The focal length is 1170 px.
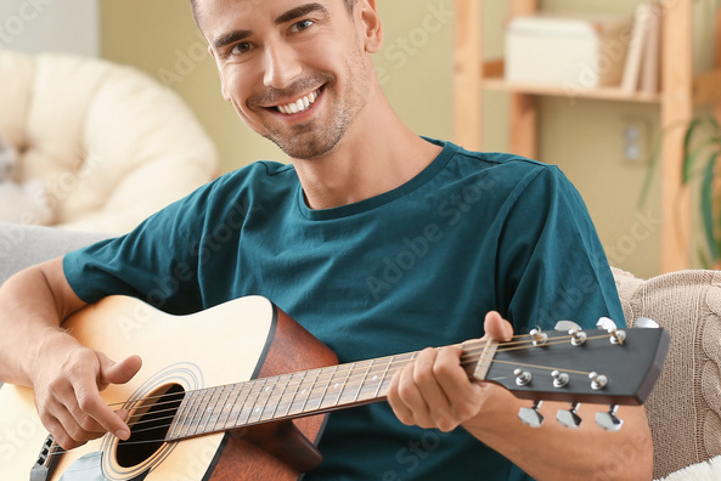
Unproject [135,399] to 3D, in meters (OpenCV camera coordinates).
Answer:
(-0.27, 0.19, 1.38)

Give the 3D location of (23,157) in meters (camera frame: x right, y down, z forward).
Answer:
(-1.03, -0.25, 3.52)

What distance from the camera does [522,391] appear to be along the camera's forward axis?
95 cm

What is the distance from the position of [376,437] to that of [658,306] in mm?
370

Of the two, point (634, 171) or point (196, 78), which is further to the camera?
point (196, 78)

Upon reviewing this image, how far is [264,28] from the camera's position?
1.33 metres

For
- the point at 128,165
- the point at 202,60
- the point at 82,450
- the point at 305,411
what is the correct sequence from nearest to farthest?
the point at 305,411 → the point at 82,450 → the point at 128,165 → the point at 202,60

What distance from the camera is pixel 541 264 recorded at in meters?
1.22

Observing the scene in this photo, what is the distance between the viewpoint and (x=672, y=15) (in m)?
3.31

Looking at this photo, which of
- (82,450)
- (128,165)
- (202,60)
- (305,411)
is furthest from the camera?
(202,60)

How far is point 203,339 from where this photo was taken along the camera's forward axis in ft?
4.52

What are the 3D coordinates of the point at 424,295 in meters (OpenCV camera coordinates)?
(0.07, 0.06, 1.29)

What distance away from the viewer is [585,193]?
3.91m

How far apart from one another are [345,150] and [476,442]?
366 millimetres

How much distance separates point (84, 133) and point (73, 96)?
0.12 meters

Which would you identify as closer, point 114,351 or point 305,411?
point 305,411

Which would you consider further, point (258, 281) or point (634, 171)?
point (634, 171)

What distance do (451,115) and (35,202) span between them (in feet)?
4.98

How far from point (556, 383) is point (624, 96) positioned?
103 inches

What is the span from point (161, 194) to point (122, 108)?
0.43 meters

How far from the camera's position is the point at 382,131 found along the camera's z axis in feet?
4.52

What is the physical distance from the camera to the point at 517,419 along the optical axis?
1084 mm

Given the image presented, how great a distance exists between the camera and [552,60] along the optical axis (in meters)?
3.53
